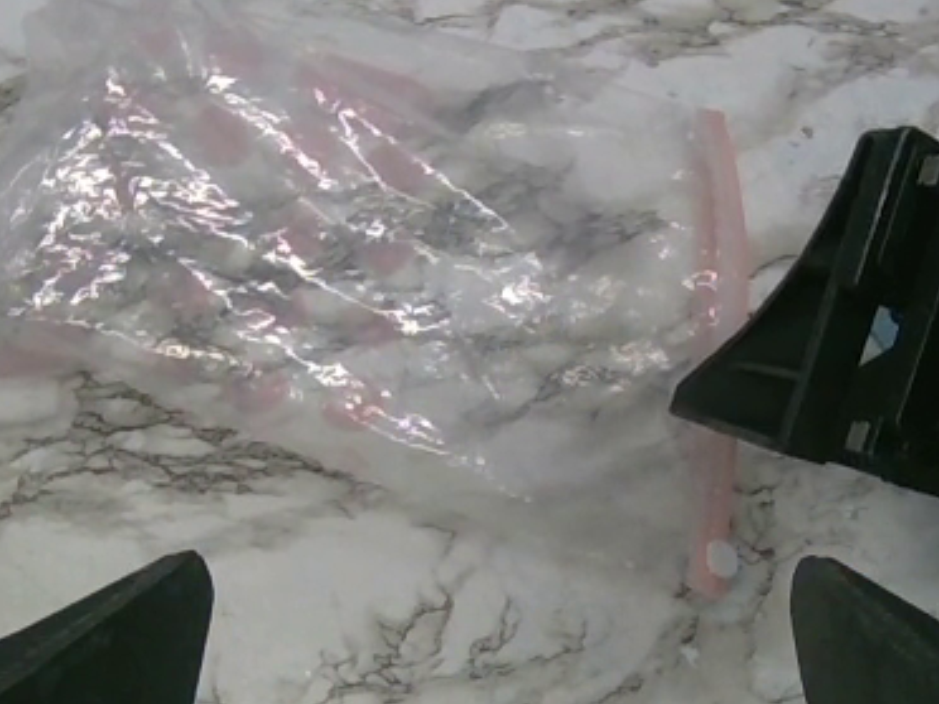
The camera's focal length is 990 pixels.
(1) How far must the arm move sideways so the gripper is aligned with the bag at (460, 316)? Tell me briefly.
Solution: 30 mm left, approximately.
(2) What's the forward offset of the bag at (460, 316) from the fingertips along the tool axis? Tell me briefly.
Solution: About 252 mm along the axis.
